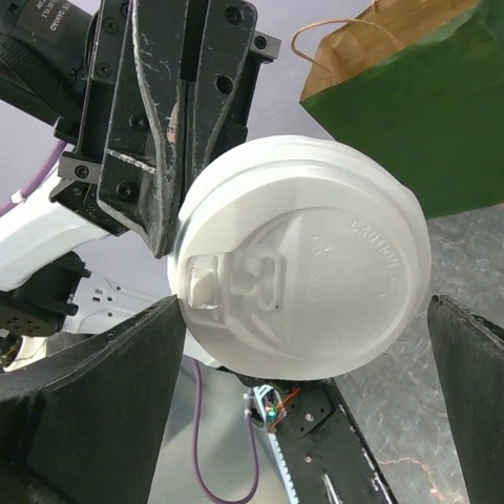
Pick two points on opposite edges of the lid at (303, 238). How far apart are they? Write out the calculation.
True size ~ 8.0 cm
Endpoints: (280, 378), (320, 141)
Size in pixels = sqrt((320 - 280)**2 + (378 - 141)**2) = 240 px
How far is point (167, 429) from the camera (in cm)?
82.9
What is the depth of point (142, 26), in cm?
17.4
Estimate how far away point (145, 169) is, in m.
0.193
